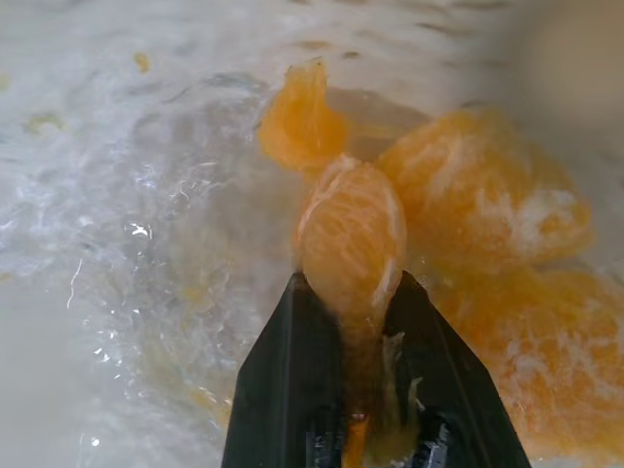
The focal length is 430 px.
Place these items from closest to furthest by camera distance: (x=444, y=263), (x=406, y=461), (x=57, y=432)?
(x=406, y=461) → (x=444, y=263) → (x=57, y=432)

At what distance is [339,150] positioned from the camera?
0.273ft

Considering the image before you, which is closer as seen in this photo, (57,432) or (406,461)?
(406,461)

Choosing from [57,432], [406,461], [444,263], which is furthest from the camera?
[57,432]

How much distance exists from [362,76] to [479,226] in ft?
0.119

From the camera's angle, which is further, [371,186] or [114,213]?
[114,213]

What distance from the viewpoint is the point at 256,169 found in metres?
0.091

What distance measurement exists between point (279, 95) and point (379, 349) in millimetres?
51

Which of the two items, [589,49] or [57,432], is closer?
[589,49]

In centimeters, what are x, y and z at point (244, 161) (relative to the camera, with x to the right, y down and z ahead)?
(-1.4, -1.5, 9.1)

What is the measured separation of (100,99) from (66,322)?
6.0cm

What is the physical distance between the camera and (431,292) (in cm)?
9.0

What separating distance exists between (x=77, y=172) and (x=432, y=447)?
0.092m

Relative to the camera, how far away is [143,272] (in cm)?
10.4

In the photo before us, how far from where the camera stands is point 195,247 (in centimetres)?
10.0

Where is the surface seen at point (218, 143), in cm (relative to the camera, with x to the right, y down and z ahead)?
(-2.0, -1.9, 9.2)

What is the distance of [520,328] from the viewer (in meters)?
0.087

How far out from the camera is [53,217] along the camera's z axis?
0.102 meters

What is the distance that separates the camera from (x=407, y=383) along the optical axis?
0.065 m

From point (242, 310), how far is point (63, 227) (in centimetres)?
4.8

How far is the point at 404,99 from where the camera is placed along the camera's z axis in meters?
0.082

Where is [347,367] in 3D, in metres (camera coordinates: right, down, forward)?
(0.006, 0.023, 0.075)
